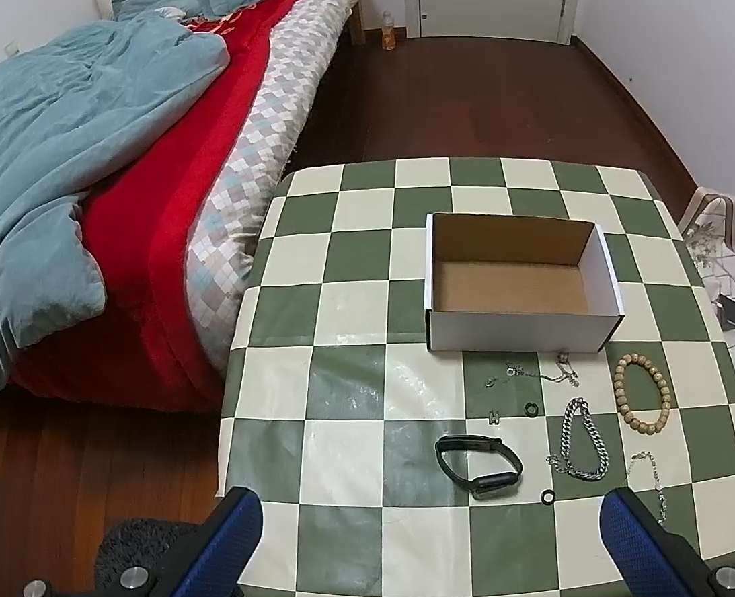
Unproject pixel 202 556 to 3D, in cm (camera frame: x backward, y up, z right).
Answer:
(-7.2, -5.3, -3.9)

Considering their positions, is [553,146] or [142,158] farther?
[553,146]

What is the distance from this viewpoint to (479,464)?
32.8 cm

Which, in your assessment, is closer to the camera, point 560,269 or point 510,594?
point 510,594

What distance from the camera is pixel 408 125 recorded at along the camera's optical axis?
1437 millimetres

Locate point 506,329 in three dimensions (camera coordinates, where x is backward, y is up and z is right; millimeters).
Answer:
(-356, -26, 125)

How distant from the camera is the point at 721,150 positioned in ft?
2.794

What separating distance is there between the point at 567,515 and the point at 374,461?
0.180 meters

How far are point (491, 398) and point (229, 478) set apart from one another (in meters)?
0.262

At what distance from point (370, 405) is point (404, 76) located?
1.750 m

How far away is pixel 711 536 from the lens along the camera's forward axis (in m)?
0.238

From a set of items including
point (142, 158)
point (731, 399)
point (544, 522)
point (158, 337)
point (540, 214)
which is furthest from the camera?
point (142, 158)

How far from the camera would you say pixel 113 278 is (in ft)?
1.590

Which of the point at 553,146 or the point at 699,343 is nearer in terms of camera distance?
the point at 699,343

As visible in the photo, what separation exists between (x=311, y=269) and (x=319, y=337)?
0.311 ft

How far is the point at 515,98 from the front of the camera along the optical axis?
1.510 meters

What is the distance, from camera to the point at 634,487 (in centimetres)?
28.6

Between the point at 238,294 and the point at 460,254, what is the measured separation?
279mm

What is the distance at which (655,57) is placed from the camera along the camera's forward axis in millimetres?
1116

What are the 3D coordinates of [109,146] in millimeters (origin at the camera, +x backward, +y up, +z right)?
(-574, 276, -445)

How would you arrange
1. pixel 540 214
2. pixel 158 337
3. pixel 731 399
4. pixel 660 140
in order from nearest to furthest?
pixel 731 399, pixel 540 214, pixel 158 337, pixel 660 140

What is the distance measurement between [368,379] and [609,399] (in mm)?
238

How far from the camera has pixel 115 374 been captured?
0.611 m
